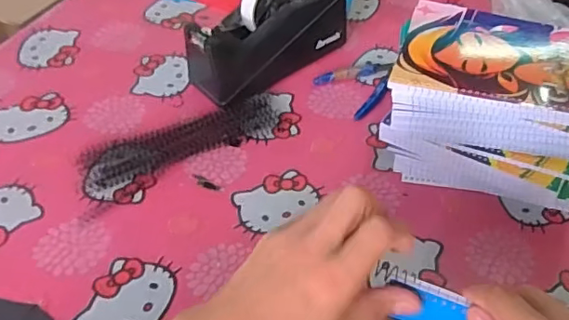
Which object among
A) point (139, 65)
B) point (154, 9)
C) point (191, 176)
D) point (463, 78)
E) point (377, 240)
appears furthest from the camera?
point (154, 9)

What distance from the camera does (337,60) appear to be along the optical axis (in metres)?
0.73

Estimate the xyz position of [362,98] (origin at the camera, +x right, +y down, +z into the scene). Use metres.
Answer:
(0.099, -0.078, 0.683)

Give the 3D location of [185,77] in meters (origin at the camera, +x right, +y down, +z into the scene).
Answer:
(-0.121, -0.106, 0.738)

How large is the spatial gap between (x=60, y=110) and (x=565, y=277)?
60.1 centimetres

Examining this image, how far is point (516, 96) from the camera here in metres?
0.46

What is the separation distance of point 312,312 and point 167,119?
16.76 inches

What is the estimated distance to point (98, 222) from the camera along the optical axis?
0.60m

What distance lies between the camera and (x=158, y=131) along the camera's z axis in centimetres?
67.4

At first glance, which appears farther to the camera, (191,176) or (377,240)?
(191,176)

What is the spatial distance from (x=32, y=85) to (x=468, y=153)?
544 mm

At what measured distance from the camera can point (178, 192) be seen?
610 mm

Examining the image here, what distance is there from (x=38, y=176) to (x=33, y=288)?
0.14m

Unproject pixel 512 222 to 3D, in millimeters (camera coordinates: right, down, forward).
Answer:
(239, 67, 541)

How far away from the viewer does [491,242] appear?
53.0 cm

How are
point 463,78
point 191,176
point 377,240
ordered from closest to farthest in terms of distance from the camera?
point 377,240, point 463,78, point 191,176

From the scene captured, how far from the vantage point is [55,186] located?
2.065ft

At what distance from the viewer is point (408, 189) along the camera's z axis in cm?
58.4

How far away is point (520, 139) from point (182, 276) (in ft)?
1.16

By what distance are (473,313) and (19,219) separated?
471 millimetres

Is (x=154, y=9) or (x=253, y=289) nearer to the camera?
(x=253, y=289)

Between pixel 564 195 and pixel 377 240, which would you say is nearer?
pixel 377 240

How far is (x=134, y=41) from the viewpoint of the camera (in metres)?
0.80
